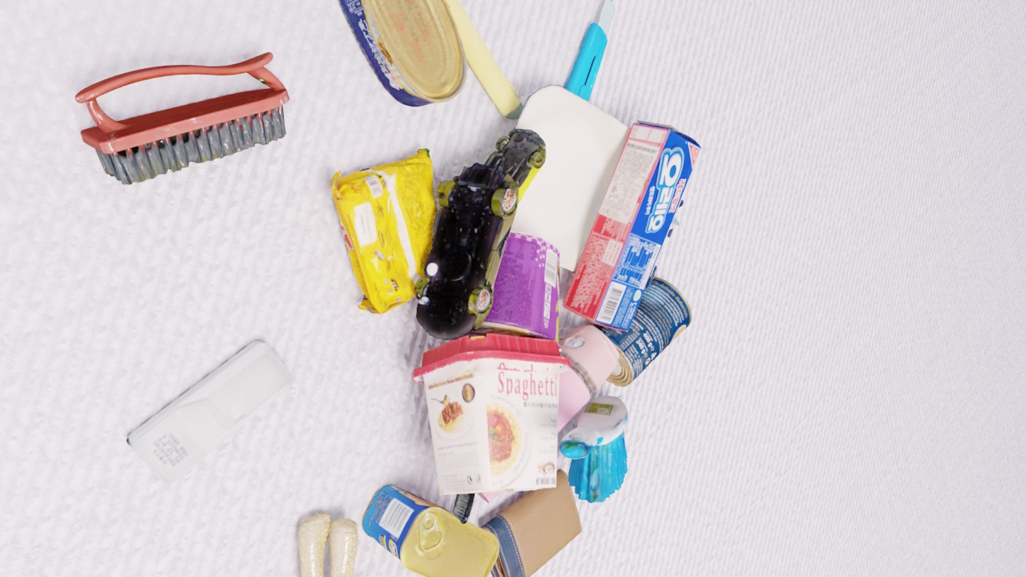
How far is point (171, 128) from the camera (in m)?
0.51
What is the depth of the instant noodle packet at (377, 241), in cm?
65.0
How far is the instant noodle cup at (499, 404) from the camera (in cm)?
63.2
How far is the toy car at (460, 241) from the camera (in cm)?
63.6
